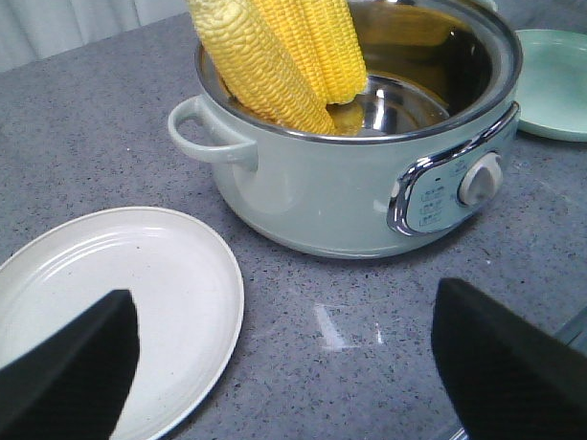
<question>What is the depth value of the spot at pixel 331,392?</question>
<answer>32.1 cm</answer>
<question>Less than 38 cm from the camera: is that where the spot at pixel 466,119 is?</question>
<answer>yes</answer>
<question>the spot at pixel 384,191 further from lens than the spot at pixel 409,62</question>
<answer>no</answer>
